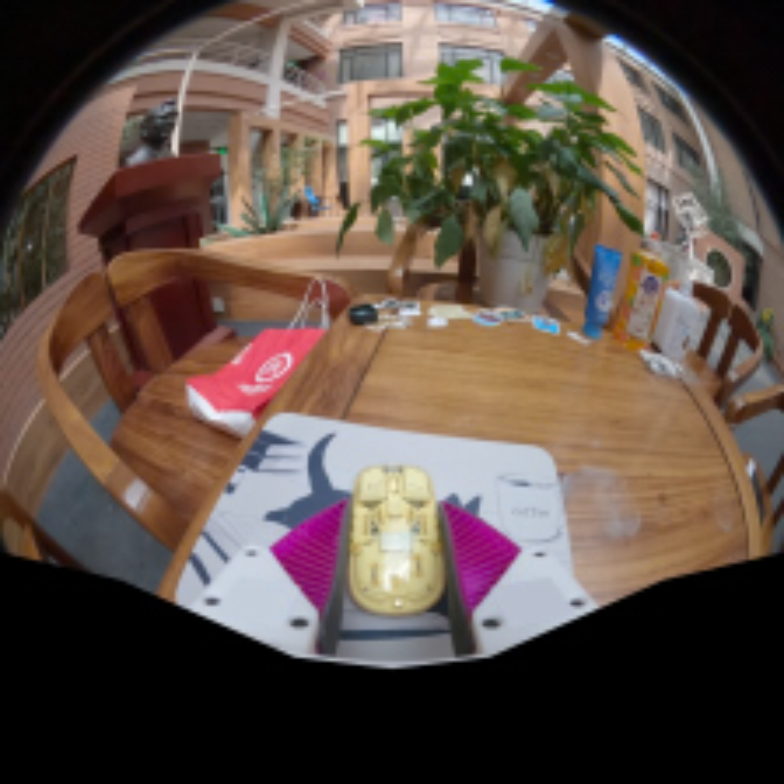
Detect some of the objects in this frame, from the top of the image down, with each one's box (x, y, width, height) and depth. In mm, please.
wooden chair: [388, 224, 88, 77]; 827 mm
blue tube: [584, 245, 39, 95]; 360 mm
red drawstring bag: [186, 280, 143, 158]; 484 mm
black computer mouse: [350, 304, 28, 22]; 439 mm
small sticker: [532, 315, 28, 21]; 471 mm

